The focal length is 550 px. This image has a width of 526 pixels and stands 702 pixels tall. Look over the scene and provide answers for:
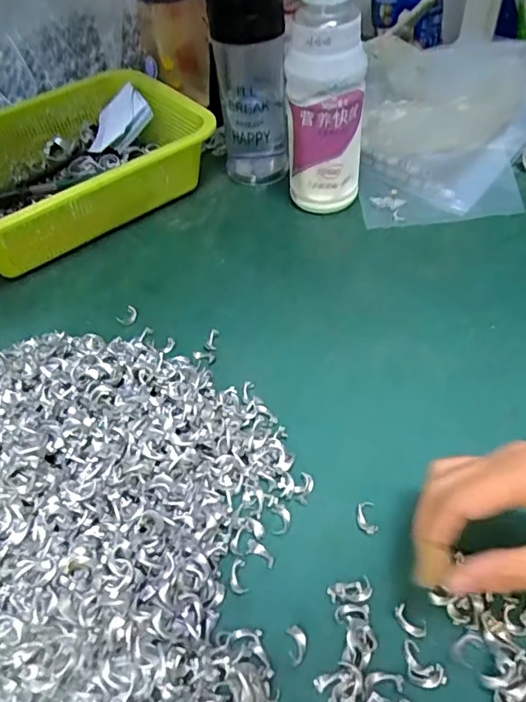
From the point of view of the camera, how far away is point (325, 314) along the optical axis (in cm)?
44.9

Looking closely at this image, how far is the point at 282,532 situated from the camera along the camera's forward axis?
32.5cm

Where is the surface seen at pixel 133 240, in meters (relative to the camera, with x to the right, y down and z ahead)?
(-0.124, -0.106, 0.527)

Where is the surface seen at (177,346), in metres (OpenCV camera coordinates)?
(-0.068, -0.003, 0.432)

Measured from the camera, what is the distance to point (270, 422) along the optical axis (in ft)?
1.234

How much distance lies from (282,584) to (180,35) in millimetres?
604

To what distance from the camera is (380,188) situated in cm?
55.6

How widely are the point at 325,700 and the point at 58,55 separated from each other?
74.4 cm

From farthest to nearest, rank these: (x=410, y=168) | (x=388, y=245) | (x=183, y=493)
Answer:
(x=410, y=168) > (x=388, y=245) > (x=183, y=493)

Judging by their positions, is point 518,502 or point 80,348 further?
point 80,348

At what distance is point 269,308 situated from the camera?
45.4 cm

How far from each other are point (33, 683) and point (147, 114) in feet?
1.604

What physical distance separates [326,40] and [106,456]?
0.343m

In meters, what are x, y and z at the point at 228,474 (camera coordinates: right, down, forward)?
(-0.022, 0.078, 0.345)

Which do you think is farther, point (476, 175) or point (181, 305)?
point (476, 175)

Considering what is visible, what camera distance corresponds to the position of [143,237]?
0.529 meters

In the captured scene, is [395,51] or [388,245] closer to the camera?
[388,245]

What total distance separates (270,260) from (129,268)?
127 mm

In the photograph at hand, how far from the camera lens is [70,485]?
32.1 cm

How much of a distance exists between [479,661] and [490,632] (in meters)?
0.018

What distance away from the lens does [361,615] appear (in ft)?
0.956

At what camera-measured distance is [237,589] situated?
30.5 cm

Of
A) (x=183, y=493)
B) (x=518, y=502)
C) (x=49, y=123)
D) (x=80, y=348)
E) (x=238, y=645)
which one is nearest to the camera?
(x=518, y=502)
